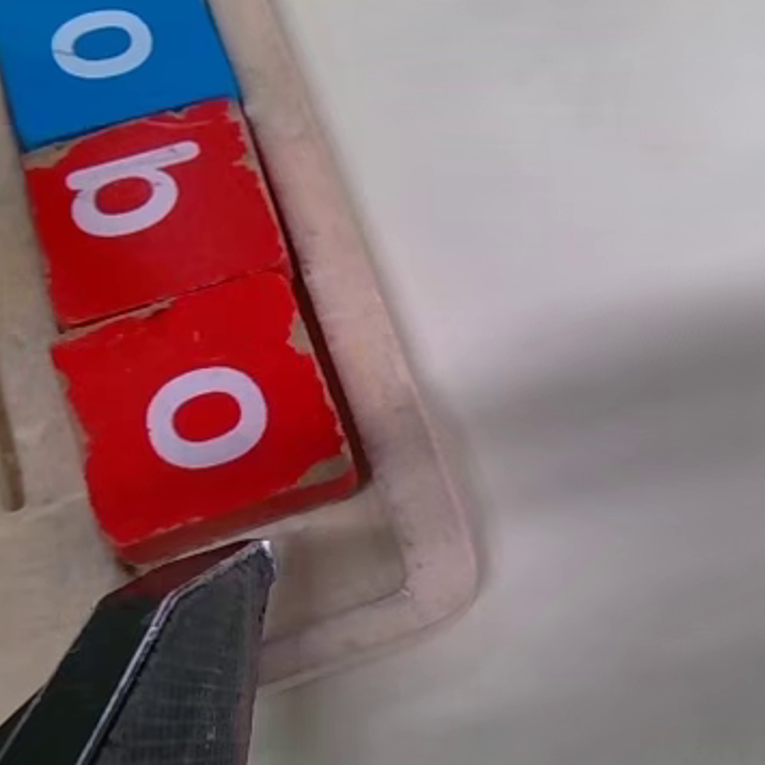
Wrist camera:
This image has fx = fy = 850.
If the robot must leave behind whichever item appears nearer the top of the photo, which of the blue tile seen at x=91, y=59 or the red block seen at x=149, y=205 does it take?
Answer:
the red block
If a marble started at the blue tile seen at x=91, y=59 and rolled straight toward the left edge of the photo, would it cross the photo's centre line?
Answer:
no
